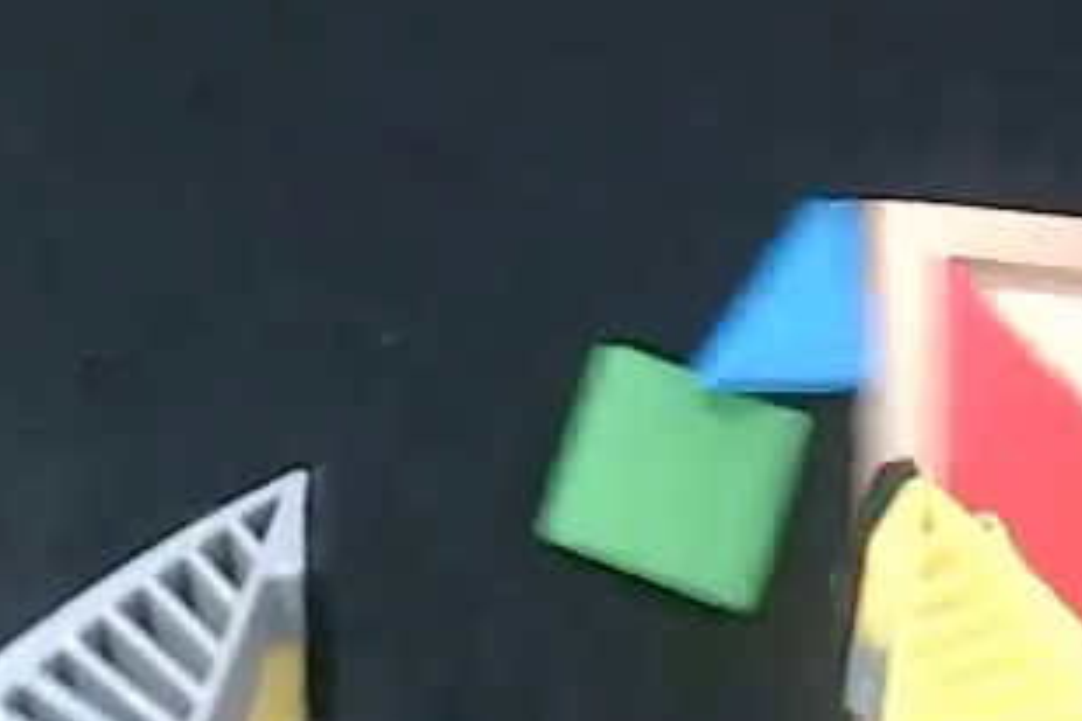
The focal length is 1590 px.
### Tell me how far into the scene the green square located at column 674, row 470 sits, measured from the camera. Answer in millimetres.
Somewhere near 261 mm.

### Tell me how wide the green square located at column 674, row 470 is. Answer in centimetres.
Maybe 3.7 cm.

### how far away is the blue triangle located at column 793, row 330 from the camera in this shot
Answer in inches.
It's 10.6 in away.

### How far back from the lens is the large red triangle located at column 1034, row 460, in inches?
Maybe 10.3 in.

